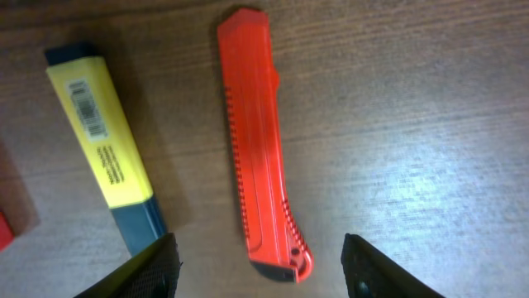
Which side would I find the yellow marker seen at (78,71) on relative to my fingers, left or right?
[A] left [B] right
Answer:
[A] left
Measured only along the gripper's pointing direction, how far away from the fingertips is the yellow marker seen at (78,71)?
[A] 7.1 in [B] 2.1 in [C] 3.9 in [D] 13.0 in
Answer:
[B] 2.1 in
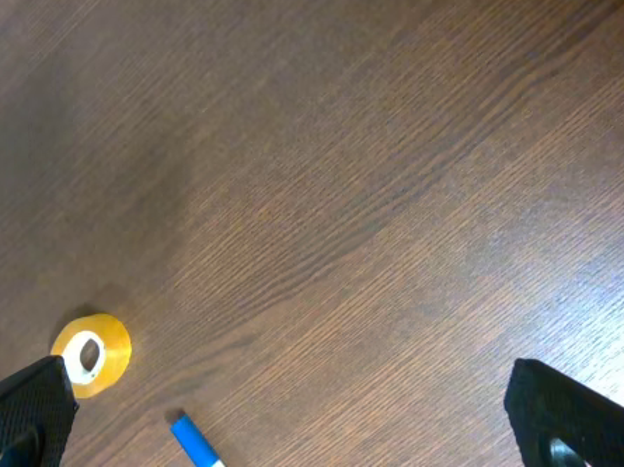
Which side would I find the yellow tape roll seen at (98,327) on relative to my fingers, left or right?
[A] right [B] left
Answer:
[B] left
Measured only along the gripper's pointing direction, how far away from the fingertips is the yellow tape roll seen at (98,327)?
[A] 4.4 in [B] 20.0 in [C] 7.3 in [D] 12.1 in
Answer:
[C] 7.3 in
